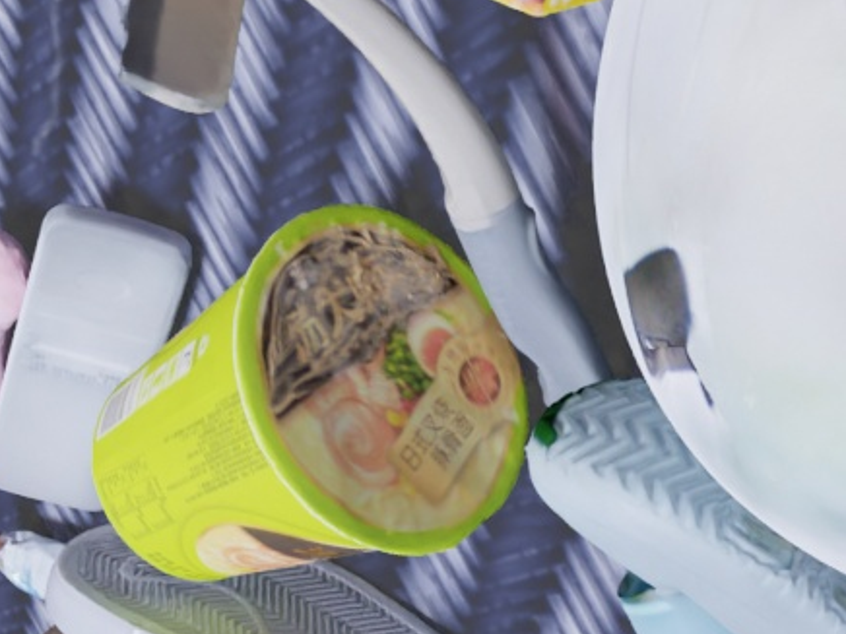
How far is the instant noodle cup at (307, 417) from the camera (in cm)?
58.9
